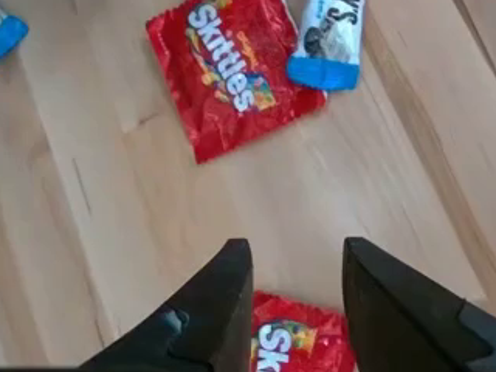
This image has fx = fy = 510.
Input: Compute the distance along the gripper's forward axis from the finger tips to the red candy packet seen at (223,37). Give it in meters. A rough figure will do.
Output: 0.16 m.
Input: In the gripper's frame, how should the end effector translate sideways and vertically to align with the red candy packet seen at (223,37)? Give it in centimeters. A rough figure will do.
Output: Left 3 cm, then up 3 cm.
